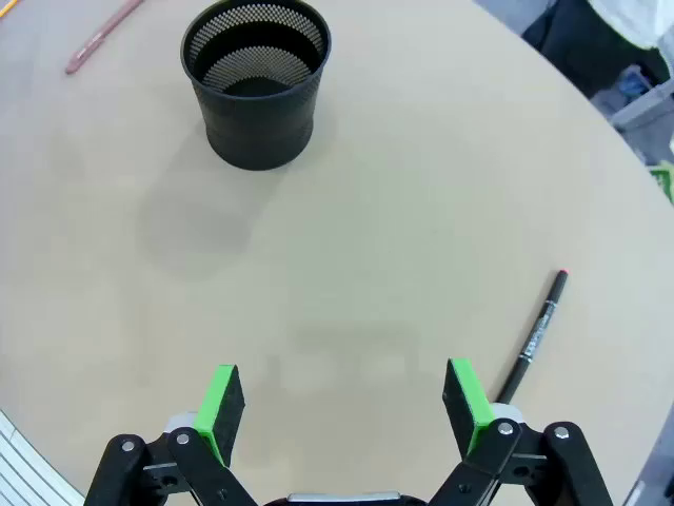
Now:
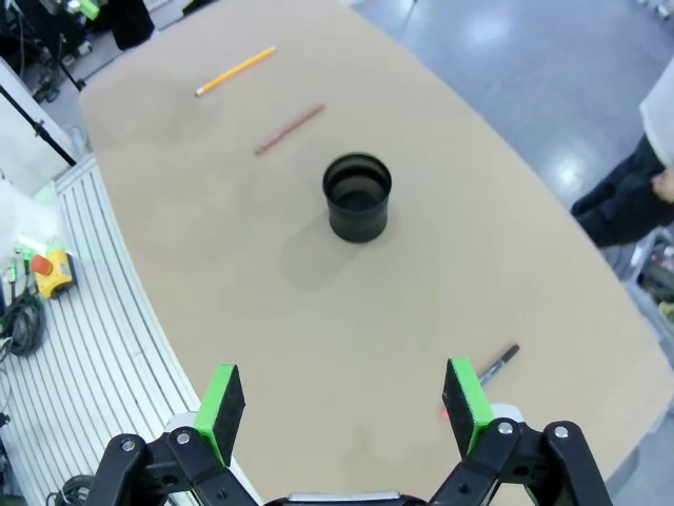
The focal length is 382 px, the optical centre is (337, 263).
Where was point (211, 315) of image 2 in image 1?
[61, 377]
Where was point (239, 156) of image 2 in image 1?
[42, 87]
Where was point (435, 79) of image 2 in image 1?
out of view
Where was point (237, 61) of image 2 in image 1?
out of view
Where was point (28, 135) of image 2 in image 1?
out of view
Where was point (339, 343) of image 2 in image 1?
[294, 360]
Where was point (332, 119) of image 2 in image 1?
out of view
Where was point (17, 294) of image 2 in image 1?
out of view
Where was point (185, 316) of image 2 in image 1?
[27, 389]
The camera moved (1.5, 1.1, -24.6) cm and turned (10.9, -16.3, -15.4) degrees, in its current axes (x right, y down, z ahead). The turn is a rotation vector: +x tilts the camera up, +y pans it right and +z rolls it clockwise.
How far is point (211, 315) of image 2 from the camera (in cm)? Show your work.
In image 1: (61, 377)
Lens distortion: too large to triangulate
Depth: about 51.0 cm
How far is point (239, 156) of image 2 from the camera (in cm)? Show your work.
In image 1: (42, 87)
Lens distortion: too large to triangulate
Depth: about 58.8 cm
